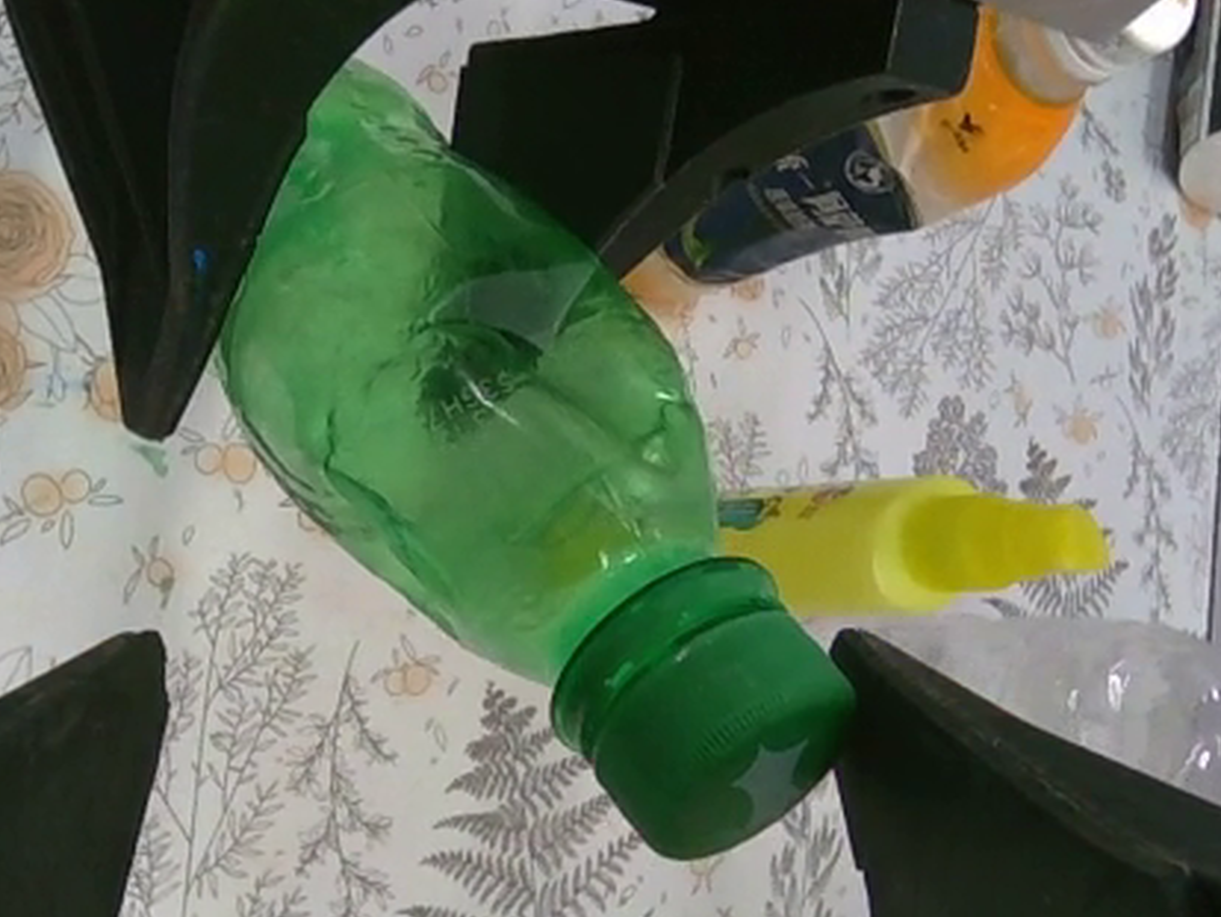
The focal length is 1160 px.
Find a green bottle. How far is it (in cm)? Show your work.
Position in the image: (446, 378)
Endpoints: (411, 600), (664, 340)
Apparent size = √((664 - 411)² + (600 - 340)²) = 363 px
Real size ≈ 5.0 cm
Depth = focal length × real size / apparent size = 1160 × 5.0 / 363 = 16.0 cm
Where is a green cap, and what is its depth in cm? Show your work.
Position in the image: (700, 703)
Endpoints: (625, 606), (785, 809)
Apparent size = √((785 - 625)² + (809 - 606)²) = 258 px
Real size ≈ 2.9 cm
Depth = focal length × real size / apparent size = 1160 × 2.9 / 258 = 13.0 cm
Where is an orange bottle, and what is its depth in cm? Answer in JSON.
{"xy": [918, 166], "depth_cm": 29.8}
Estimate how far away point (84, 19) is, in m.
0.16
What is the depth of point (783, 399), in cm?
47.7
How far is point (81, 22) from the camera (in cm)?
16.5
